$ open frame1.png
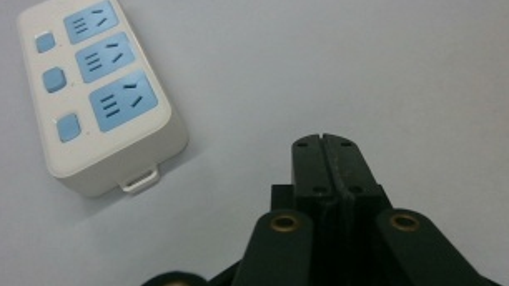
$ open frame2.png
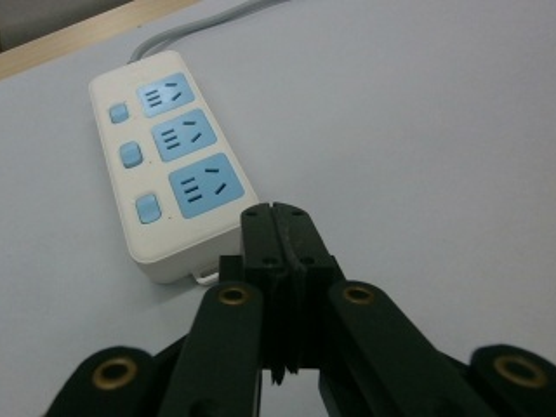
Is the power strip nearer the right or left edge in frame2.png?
left
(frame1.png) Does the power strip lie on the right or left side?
left
